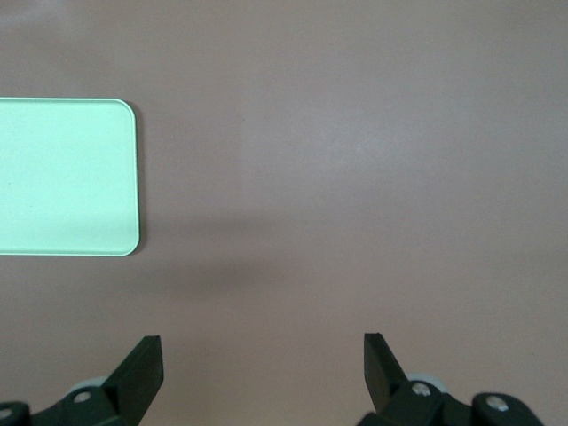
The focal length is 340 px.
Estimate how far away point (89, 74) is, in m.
0.567
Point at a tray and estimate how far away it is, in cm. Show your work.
Pixel: (69, 177)
Edge pixels: (69, 98), (69, 255)
Span in the image = 255 - 98 = 157 px
Actual span: about 26.8 cm
Depth = focal length * actual span / span in the image = 340 * 26.8 / 157 = 58.0 cm
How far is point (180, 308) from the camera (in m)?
0.612
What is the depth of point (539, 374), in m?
0.618
